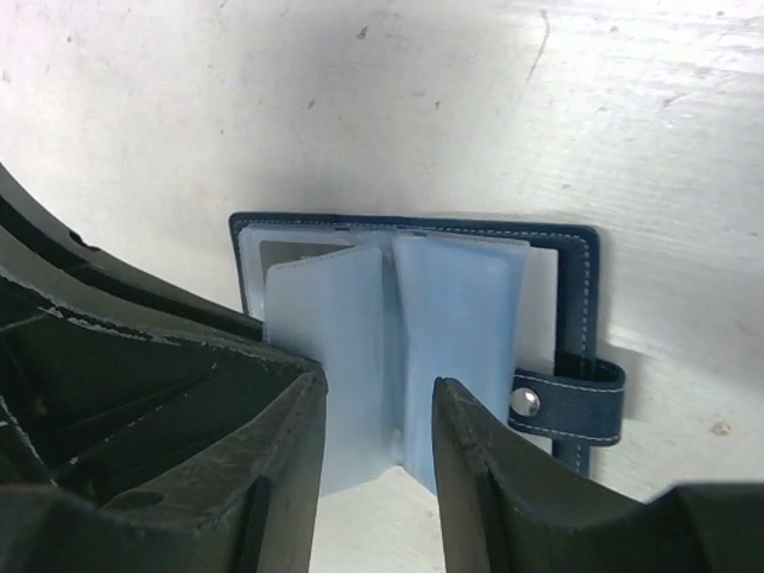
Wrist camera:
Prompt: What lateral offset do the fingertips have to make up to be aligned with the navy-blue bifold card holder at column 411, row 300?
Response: Right: 0.4 inches.

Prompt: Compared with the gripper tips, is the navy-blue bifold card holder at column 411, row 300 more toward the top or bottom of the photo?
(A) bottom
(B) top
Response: B

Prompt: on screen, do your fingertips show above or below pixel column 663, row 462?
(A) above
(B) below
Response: A

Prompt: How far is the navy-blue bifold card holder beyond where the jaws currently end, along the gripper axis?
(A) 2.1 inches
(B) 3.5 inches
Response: A

